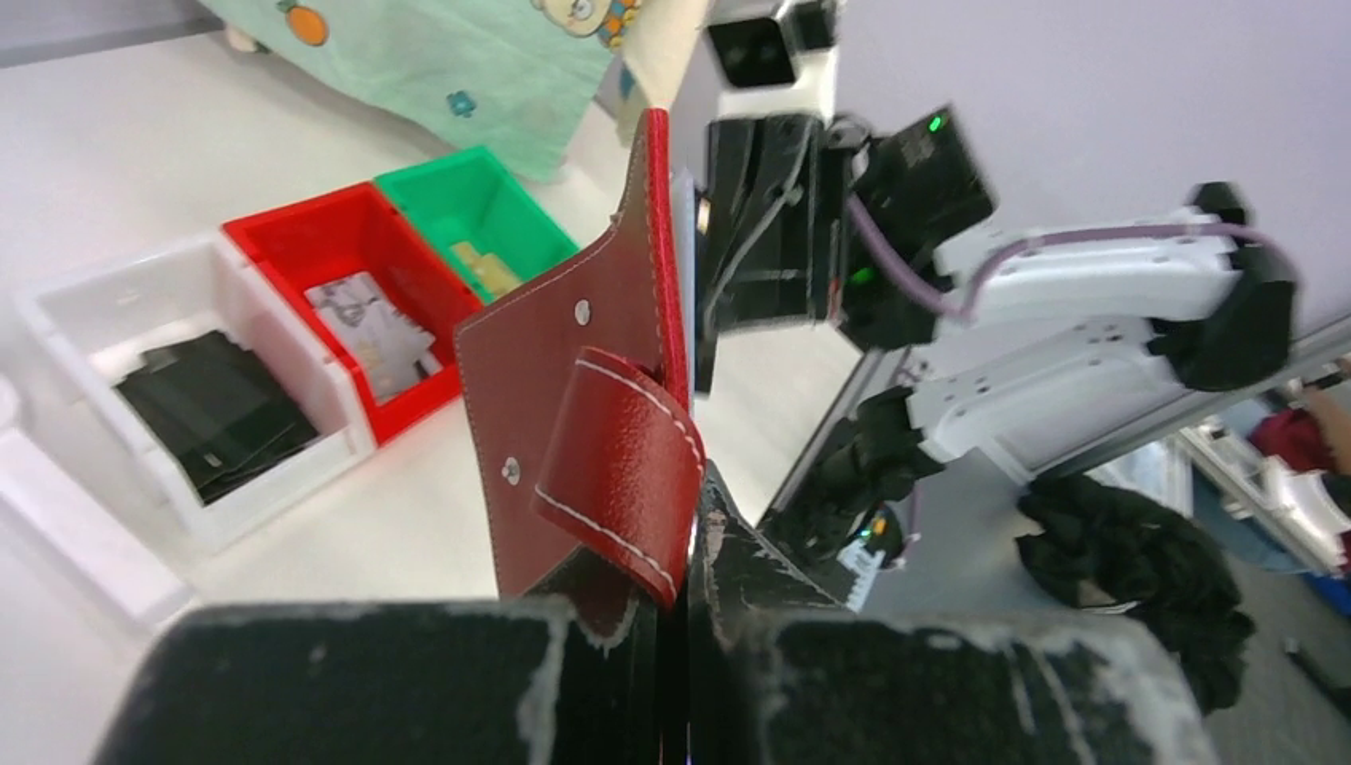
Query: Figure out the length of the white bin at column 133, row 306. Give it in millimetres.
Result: 182 millimetres
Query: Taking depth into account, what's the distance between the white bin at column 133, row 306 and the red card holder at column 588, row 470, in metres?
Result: 0.517 metres
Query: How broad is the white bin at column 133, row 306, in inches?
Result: 4.9 inches
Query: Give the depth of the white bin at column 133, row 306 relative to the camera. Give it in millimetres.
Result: 454 millimetres
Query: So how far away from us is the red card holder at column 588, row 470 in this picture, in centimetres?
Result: 8.6 centimetres
